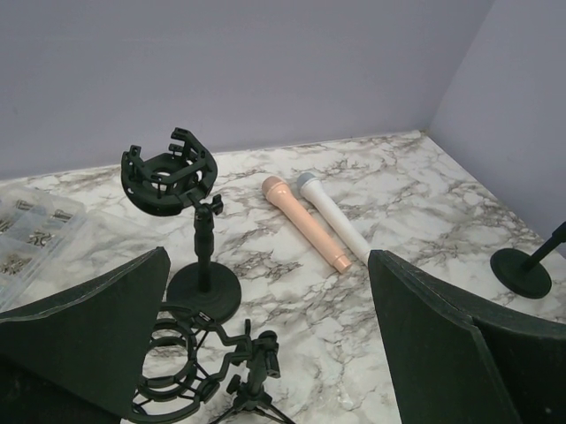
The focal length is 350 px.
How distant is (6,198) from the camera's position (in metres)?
0.573

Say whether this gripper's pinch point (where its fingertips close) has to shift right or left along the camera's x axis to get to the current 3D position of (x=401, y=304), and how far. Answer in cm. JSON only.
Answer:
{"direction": "right", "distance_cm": 4.3}

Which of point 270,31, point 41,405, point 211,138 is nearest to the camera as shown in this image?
point 41,405

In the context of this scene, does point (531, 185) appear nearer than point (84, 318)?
No

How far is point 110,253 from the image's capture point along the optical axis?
21.40 inches

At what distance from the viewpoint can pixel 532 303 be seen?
619 mm

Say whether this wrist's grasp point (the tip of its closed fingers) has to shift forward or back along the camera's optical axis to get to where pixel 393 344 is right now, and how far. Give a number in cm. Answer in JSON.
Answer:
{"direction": "back", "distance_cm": 3.1}

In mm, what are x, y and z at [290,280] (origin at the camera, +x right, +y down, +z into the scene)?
(8, 105, 566)

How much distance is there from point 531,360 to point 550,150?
2.932 feet

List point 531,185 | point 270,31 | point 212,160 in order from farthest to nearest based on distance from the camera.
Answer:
point 531,185 → point 270,31 → point 212,160

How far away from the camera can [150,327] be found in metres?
0.129

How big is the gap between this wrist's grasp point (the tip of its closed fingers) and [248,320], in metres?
0.374

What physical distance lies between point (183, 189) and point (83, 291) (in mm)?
303

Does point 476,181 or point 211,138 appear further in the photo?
point 476,181

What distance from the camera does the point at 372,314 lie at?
54.6 centimetres

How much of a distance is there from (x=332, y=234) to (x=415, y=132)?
52.1cm

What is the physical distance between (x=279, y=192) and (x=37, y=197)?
415mm

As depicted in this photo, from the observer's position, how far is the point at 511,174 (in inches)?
32.72

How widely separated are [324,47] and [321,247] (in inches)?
16.15

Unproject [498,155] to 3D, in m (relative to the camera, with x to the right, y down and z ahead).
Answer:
(0.529, -0.150, 0.852)

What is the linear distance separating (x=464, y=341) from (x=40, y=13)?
0.643 metres

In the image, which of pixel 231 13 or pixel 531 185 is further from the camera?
pixel 531 185

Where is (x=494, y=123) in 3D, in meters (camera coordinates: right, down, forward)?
(0.515, -0.229, 0.844)

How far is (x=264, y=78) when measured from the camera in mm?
696

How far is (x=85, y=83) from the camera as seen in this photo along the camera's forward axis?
56.9 cm

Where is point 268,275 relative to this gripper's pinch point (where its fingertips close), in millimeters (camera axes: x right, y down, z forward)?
(-21, 77, 417)

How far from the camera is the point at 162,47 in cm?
57.8
